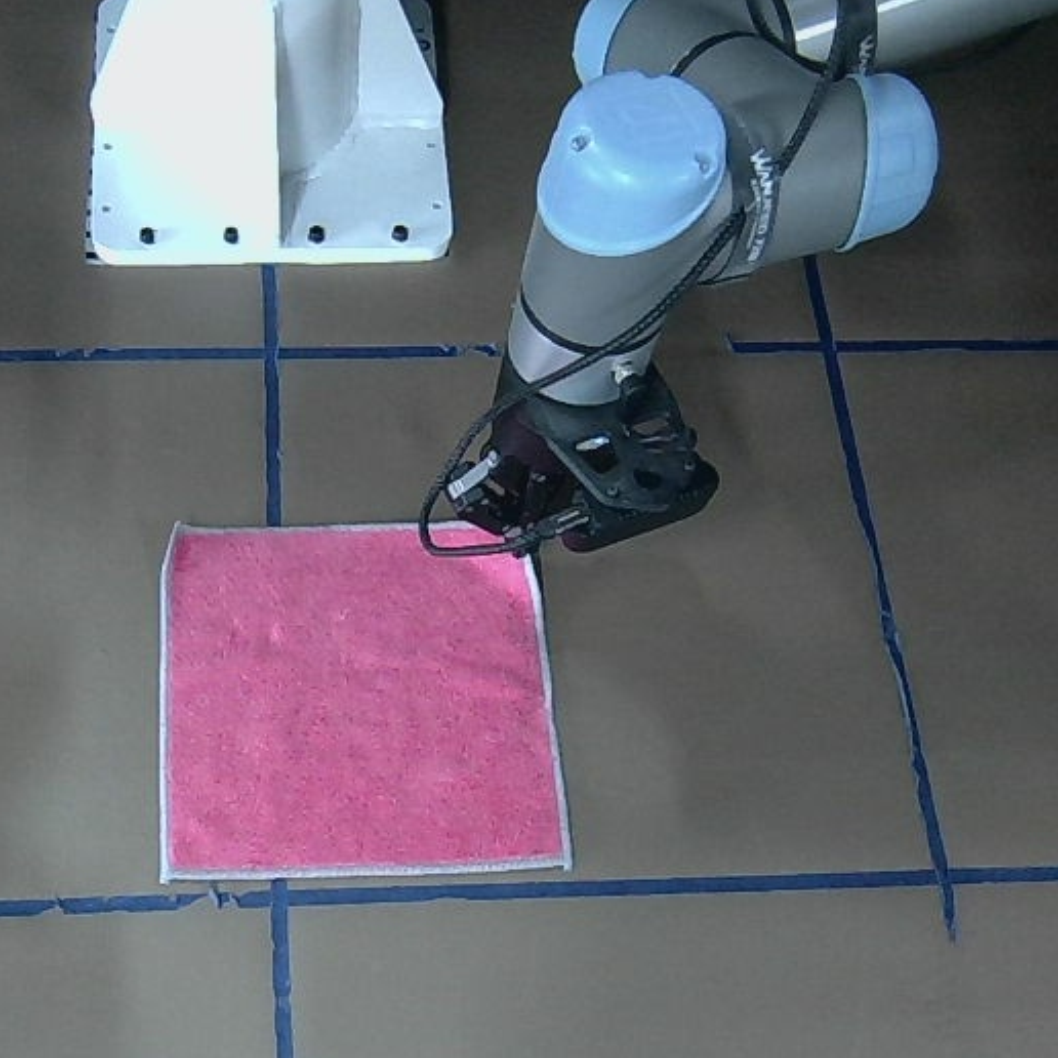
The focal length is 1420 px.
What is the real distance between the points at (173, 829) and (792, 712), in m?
0.40
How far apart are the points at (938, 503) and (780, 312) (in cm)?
18.2
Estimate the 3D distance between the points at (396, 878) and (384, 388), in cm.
35.9
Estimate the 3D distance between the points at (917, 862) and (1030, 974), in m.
0.09
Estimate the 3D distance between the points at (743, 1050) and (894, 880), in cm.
14.5
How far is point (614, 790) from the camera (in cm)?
87.5
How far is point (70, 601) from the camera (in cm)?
91.1
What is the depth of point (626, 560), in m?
0.94
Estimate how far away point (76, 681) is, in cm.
88.7
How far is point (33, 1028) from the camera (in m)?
0.80
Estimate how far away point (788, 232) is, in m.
0.66
